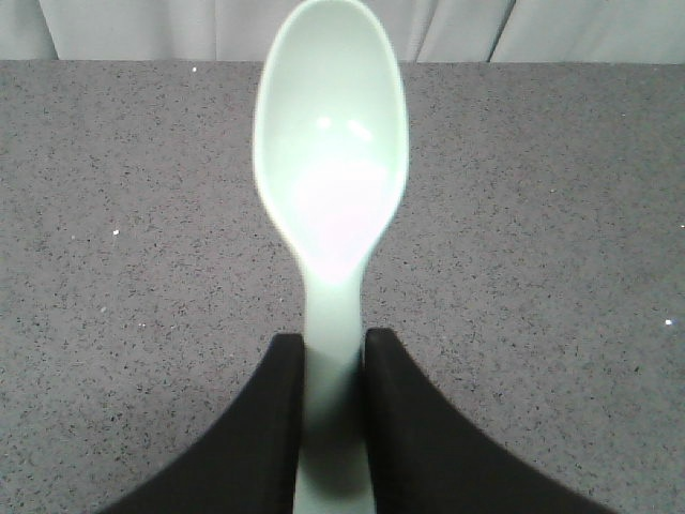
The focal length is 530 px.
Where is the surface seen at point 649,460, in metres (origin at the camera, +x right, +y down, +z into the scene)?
(0.251, 0.178, 0.420)

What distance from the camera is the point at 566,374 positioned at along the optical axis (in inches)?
17.85

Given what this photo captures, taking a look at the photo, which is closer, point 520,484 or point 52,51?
point 520,484

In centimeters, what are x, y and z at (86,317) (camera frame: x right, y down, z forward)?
(-19.8, 6.7, 43.6)

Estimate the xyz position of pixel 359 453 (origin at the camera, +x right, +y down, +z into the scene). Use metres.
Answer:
(0.007, 0.049, 0.120)

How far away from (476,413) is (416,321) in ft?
0.287

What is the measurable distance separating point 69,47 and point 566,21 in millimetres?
553

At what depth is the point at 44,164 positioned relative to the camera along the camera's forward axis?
1.695 feet

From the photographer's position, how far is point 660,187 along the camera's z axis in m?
0.586

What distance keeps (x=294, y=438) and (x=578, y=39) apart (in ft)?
2.321

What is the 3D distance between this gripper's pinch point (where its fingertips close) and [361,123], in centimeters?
6.9

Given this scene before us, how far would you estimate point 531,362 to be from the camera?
45.6cm

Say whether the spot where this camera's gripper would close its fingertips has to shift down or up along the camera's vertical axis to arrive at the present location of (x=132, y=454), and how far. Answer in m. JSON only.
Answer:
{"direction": "down", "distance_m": 0.127}

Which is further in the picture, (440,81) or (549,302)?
(440,81)

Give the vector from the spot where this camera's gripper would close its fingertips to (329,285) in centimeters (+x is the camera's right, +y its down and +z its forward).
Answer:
(0.0, -1.8, 0.7)

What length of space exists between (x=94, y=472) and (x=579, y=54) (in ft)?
2.274

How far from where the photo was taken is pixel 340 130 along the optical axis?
0.149m

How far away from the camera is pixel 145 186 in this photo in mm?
514

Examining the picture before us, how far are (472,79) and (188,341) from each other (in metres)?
0.458

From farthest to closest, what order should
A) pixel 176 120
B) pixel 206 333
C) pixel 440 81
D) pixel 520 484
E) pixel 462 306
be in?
1. pixel 440 81
2. pixel 176 120
3. pixel 462 306
4. pixel 206 333
5. pixel 520 484

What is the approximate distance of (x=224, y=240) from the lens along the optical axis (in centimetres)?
49.0

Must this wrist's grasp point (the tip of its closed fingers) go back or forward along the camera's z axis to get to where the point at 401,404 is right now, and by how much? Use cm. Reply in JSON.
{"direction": "back", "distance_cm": 3.4}

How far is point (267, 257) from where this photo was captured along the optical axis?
485mm

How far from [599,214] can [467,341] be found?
219mm

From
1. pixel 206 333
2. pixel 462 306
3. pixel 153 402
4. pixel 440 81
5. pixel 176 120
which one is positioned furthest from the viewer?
pixel 440 81

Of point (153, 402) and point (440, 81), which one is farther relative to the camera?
point (440, 81)

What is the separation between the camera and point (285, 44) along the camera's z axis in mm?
142
